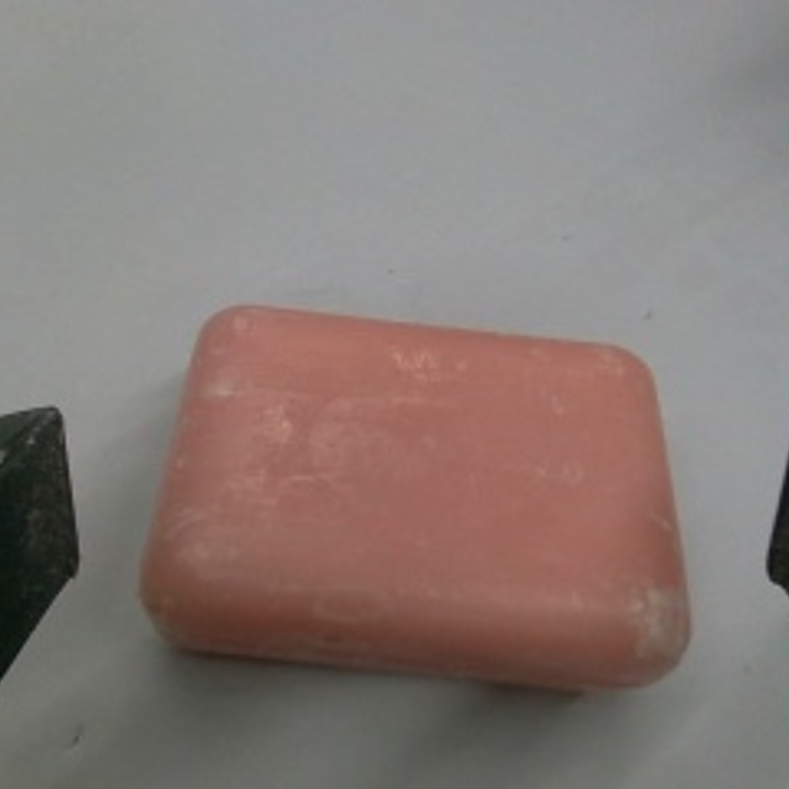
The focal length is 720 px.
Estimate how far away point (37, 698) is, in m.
0.110
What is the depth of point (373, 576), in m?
0.094
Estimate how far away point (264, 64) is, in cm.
19.7
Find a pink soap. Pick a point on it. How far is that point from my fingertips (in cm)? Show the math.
Where the fingertips would meet: pixel (409, 442), depth ≈ 11.4 cm
Pink soap: pixel (419, 521), depth ≈ 9.8 cm
Forward = object depth − fingertip depth = 9.8 − 11.4 = -1.6 cm
Right of the fingertips ≈ 0.0 cm
Down from the fingertips ≈ 1.0 cm
Straight-line distance = √(forward² + right² + down²) = √((-1.6)² + 0.0² + 1.0²) = 1.9 cm
